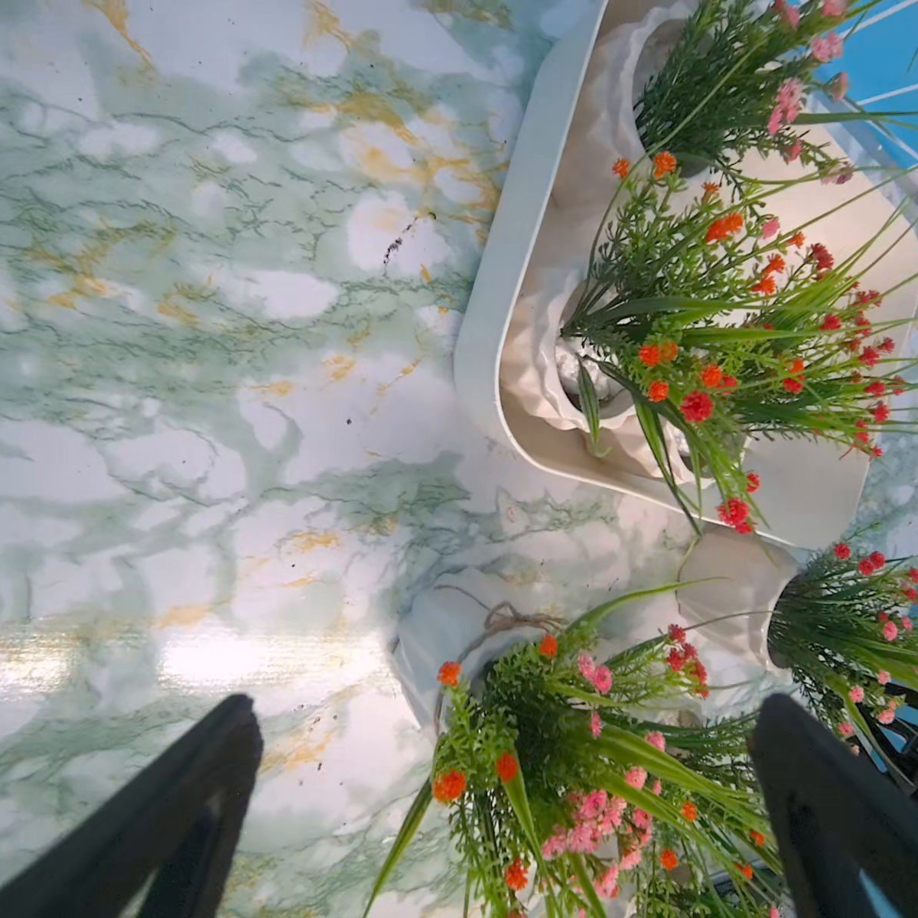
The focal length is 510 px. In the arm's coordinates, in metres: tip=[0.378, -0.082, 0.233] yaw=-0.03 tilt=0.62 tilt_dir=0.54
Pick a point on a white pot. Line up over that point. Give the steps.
White pot: pixel (756, 568)
Spot straight below the gripper: (289, 478)
Offset right in the image ≈ 0.330 m
Offset up in the image ≈ -0.096 m
Image right, in the arm's axes = (cos(yaw), sin(yaw)) = (cos(-0.03), sin(-0.03)) = (1.000, -0.030)
Image up, in the arm's axes = (-sin(yaw), cos(yaw)) = (0.030, 1.000)
Move = offset right · image right + offset up · image up = 0.330 · (1.000, -0.030) + (-0.096) · (0.030, 1.000) = (0.327, -0.106) m
Goal = tip + move = (0.378, -0.082) + (0.327, -0.106) = (0.705, -0.188) m
Length of the move = √(0.327² + (-0.106)²) = 0.344 m
Lined up already (within 0.02 m)? 0.344 ≥ 0.02, so no
